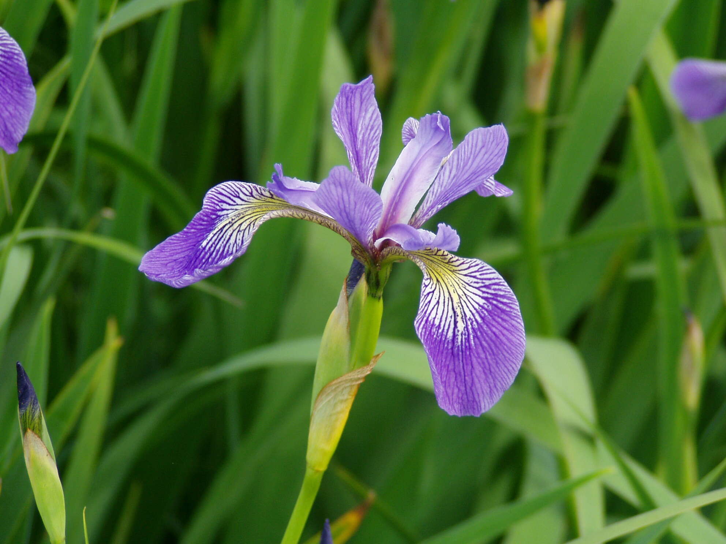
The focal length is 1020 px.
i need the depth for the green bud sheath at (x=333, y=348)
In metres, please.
0.198

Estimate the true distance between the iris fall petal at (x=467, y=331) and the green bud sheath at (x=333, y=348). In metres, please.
0.027

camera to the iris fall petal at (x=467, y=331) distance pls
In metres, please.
0.192

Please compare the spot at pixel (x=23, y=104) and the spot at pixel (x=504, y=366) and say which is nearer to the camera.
spot at pixel (x=504, y=366)

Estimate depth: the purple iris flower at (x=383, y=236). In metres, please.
0.204

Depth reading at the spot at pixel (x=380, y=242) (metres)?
0.203

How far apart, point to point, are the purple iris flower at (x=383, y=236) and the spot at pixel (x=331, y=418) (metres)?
0.037

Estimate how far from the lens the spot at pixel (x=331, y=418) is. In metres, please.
0.197

